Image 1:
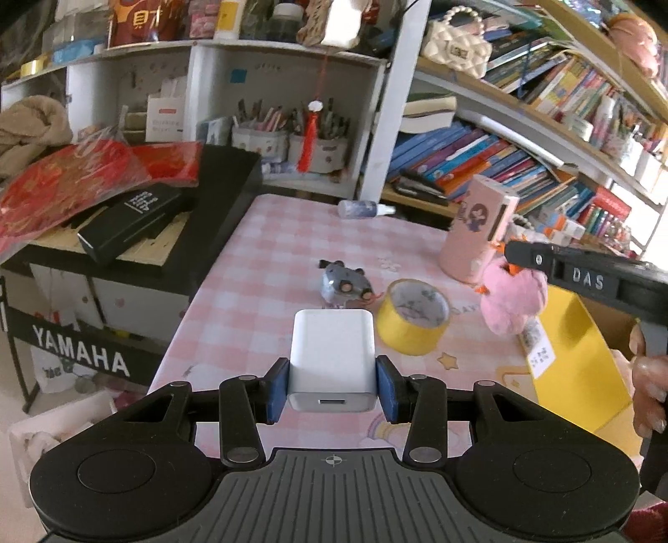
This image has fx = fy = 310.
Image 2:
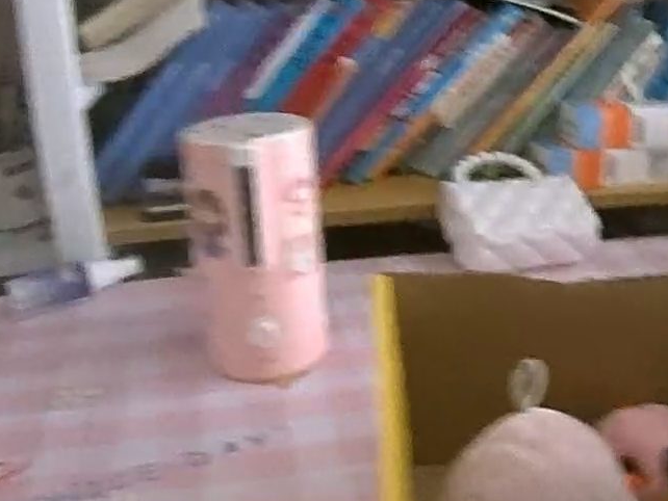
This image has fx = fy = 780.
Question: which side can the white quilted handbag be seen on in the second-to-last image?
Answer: right

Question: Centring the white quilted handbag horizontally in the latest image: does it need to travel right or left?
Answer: left

